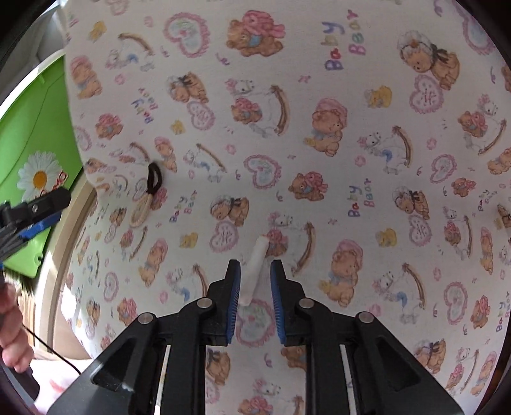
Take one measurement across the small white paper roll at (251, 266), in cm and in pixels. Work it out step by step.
Physical size ≈ 5.6 cm
Endpoints: (240, 305), (262, 235)
Size in the image = sqrt((262 - 240)^2 + (305 - 235)^2) = 73 px
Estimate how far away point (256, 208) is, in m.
0.17
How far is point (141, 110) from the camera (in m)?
0.14
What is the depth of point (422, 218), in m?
0.12
